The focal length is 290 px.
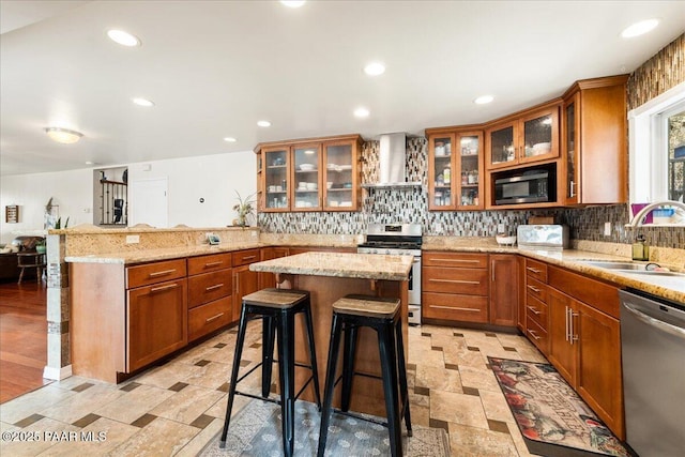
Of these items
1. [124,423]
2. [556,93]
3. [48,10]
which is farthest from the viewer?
[556,93]

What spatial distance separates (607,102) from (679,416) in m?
2.34

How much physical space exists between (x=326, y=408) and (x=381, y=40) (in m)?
2.10

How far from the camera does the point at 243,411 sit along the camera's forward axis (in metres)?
1.77

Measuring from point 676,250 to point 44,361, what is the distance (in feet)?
15.5

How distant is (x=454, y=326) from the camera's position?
3.25m

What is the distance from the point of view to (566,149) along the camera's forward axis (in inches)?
105

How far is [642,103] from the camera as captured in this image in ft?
7.16

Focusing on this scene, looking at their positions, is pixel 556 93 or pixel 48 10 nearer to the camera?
pixel 48 10

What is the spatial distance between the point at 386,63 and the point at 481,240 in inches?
97.8

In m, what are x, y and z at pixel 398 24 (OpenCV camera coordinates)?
(0.33, -1.20, 1.71)

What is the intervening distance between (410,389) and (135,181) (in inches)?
233

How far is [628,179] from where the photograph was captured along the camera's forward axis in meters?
2.32

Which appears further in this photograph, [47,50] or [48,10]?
[47,50]

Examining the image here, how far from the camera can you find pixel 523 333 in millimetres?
2887

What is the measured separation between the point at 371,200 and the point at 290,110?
1671 mm

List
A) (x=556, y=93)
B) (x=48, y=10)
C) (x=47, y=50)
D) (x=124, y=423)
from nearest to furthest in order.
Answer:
(x=48, y=10)
(x=124, y=423)
(x=47, y=50)
(x=556, y=93)

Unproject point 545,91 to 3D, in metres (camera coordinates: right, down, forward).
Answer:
(1.79, -1.21, 2.57)

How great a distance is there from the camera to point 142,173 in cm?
542

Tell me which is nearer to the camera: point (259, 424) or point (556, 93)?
point (259, 424)

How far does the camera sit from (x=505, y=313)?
3021mm

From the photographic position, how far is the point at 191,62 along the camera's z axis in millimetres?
2141

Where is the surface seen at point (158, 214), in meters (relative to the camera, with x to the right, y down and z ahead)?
(-3.37, -0.26, 5.35)
